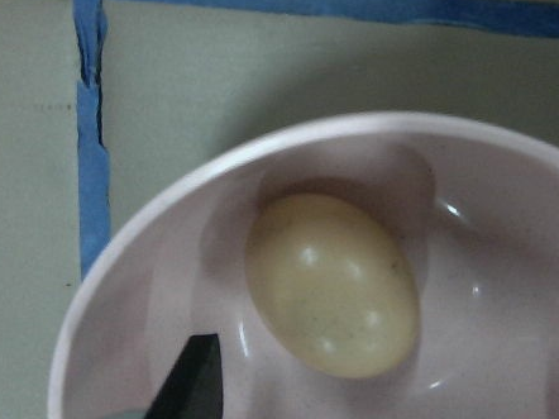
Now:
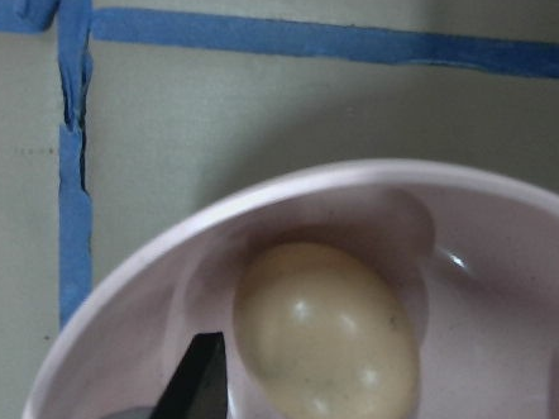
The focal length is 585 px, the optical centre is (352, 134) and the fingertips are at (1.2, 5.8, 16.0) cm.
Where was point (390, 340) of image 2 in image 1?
[392, 285]
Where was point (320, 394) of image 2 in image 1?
[327, 332]
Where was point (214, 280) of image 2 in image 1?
[226, 228]
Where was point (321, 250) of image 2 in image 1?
[328, 200]
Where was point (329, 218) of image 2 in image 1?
[335, 171]
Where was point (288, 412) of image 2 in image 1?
[297, 349]
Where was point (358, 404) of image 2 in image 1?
[362, 342]
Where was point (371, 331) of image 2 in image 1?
[374, 276]
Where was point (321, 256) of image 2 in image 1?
[328, 206]
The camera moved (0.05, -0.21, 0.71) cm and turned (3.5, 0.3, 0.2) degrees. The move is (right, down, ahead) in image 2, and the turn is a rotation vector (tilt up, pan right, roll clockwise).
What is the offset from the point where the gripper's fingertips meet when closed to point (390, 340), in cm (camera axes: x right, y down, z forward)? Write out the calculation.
In image 1: (392, 285)
Lens distortion: small
Without the rotation = (392, 285) rotated by (-3.5, -0.3, -0.2) degrees = (390, 324)
Disparity in y = 324 − 340 = -16 px
Pixels from centre = 324 − 134 = 190 px
Depth = (focal length × move down − pixels from centre × move ahead) / disparity = (585 × (-0.21) − 190 × 0.71) / (-16) = (-122.85 − 134.9) / (-16) = -257.75 / (-16) = 16.1 cm
Right of the camera = (x − centre x) × depth / focal length = (390 − 352) × 16.1 / 585 = 1.0 cm
Down from the camera = (y − centre y) × depth / focal length = (340 − 134) × 16.1 / 585 = 5.7 cm
Offset = (right, down, depth) − fingertips = (1.0, 5.7, 16.1) − (1.2, 5.8, 16.0) = (-0.2, -0.1, 0.1) cm
Would the fingertips close on that exact spot? yes
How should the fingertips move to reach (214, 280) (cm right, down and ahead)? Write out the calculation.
In image 1: (226, 228)
Lens distortion: small
Without the rotation = (226, 228) rotated by (-3.5, -0.3, -0.2) degrees = (222, 266)
Disparity in y = 266 − 280 = -14 px
Pixels from centre = 266 − 134 = 132 px
Depth = (focal length × move down − pixels from centre × move ahead) / disparity = (585 × (-0.21) − 132 × 0.71) / (-14) = (-122.85 − 93.72) / (-14) = -216.57 / (-14) = 15.5 cm
Right of the camera = (x − centre x) × depth / focal length = (214 − 352) × 15.5 / 585 = -3.7 cm
Down from the camera = (y − centre y) × depth / focal length = (280 − 134) × 15.5 / 585 = 3.9 cm
Offset = (right, down, depth) − fingertips = (-3.7, 3.9, 15.5) − (1.2, 5.8, 16.0) = (-4.9, -1.9, -0.5) cm
Would the fingertips close on that exact spot? no
